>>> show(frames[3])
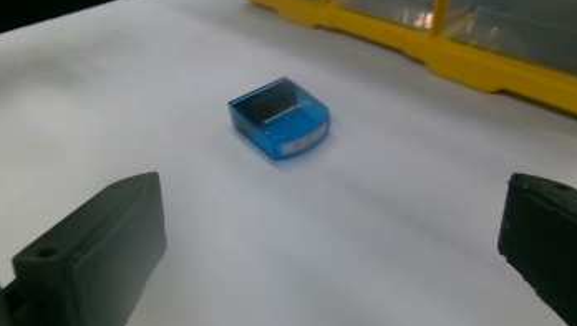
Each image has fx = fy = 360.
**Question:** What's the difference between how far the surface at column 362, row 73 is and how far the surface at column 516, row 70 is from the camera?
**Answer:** It's 6.1 centimeters farther away.

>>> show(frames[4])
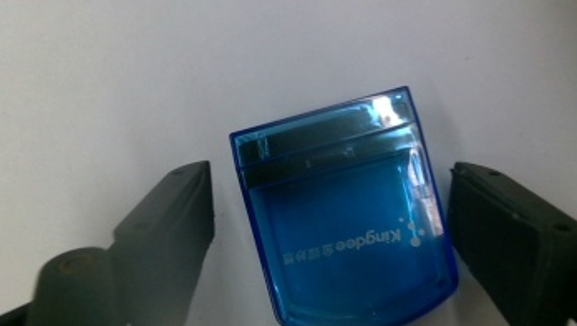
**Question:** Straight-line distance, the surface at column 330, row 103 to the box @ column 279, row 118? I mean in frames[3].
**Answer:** Best guess: 5.6 centimeters.

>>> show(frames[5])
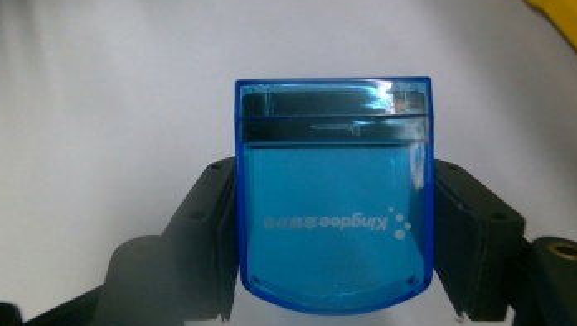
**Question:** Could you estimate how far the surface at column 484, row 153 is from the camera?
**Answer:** It's about 18.6 centimeters away.

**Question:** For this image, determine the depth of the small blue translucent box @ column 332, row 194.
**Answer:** About 7.5 centimeters.

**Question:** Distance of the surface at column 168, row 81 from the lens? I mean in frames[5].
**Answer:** Somewhere near 22.8 centimeters.

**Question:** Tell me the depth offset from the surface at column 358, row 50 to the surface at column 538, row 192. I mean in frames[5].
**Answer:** Roughly -4.6 centimeters.

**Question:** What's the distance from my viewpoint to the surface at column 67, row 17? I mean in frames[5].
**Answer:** Somewhere near 26.0 centimeters.

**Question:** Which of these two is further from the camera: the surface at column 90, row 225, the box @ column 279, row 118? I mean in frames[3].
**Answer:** The box @ column 279, row 118 is more distant.

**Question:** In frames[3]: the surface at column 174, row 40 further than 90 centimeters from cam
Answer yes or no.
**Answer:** No

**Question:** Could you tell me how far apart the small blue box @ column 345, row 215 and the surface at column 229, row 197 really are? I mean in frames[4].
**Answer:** I'd say 4.3 centimeters.

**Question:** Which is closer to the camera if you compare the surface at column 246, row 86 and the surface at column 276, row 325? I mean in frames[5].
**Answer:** The surface at column 246, row 86 is nearer.

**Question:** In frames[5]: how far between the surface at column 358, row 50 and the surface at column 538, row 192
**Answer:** I get 12.6 centimeters.

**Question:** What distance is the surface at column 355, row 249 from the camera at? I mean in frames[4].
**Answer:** Its depth is about 9.1 centimeters.

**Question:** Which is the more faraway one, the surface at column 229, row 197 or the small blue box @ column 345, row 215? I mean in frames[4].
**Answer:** The surface at column 229, row 197 is further away.

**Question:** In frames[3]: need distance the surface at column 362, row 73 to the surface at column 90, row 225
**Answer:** 27.0 centimeters

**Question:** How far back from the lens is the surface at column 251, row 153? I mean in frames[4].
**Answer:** 9.8 centimeters or so.

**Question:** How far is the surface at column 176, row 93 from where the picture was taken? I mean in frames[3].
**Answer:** Roughly 30.6 centimeters from the viewpoint.

